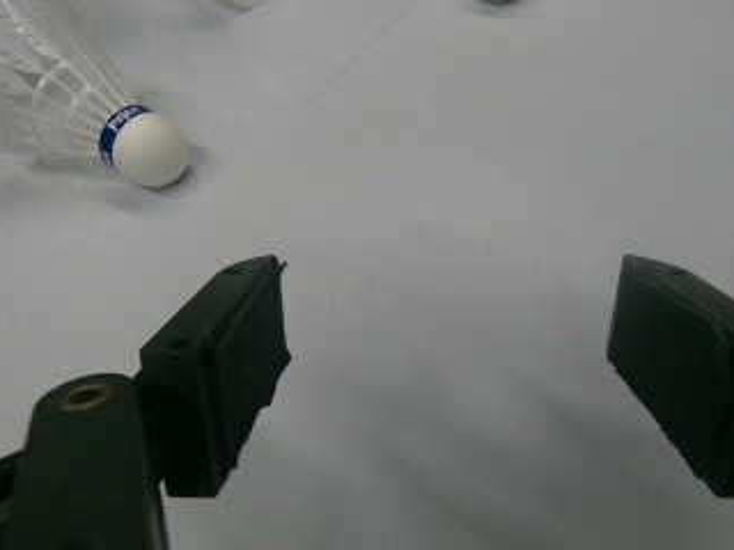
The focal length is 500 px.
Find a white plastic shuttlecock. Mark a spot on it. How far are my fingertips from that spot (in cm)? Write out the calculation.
Where the fingertips would meet: at (447, 303), depth ≈ 11.2 cm
White plastic shuttlecock: at (24, 79), depth ≈ 16.7 cm
Forward = object depth - fingertip depth = 16.7 - 11.2 = 5.5 cm
Right of the fingertips ≈ -13.9 cm
Down from the fingertips ≈ -7.3 cm
Straight-line distance = √(forward² + right² + down²) = √(5.5² + (-13.9)² + (-7.3)²) = 16.6 cm
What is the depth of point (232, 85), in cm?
22.1
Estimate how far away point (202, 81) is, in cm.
22.7
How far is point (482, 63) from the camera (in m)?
0.20
